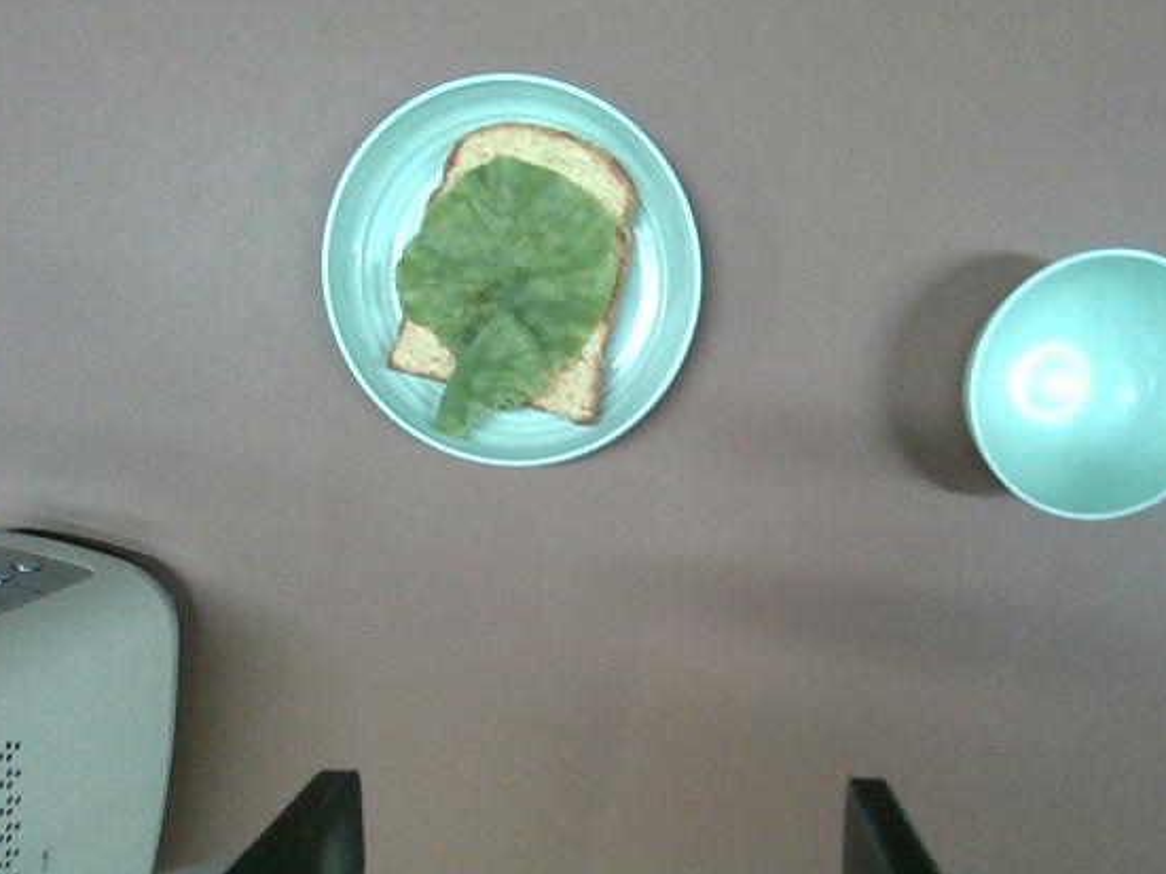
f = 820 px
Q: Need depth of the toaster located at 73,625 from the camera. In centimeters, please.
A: Maybe 40 centimeters.
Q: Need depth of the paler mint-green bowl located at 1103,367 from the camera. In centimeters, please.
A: Maybe 45 centimeters.
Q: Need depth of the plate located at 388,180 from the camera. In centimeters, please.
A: Maybe 43 centimeters.
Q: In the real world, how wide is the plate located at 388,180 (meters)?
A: Just about 0.20 meters.
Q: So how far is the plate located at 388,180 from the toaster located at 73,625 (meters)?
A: About 0.28 meters, straight-line.
